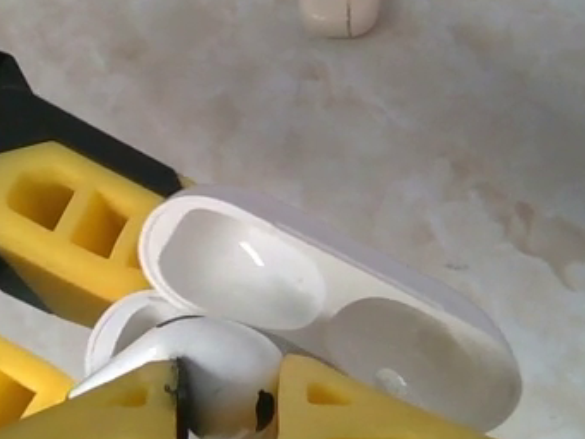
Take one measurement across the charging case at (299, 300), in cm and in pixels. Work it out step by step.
True size ≈ 5.2 cm
Edges: (146, 277), (498, 330)
Size in the image = sqrt((498 - 146)^2 + (330 - 277)^2) = 356 px
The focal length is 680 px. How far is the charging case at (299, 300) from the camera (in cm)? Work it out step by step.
Distance = focal length * true size / size in the image = 680 * 5.2 / 356 = 9.9 cm
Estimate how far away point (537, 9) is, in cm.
36.2
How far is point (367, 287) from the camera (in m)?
0.097
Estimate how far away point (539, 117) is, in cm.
34.1
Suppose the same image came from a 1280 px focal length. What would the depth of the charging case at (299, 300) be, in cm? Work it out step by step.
Distance = focal length * true size / size in the image = 1280 * 5.2 / 356 = 18.7 cm
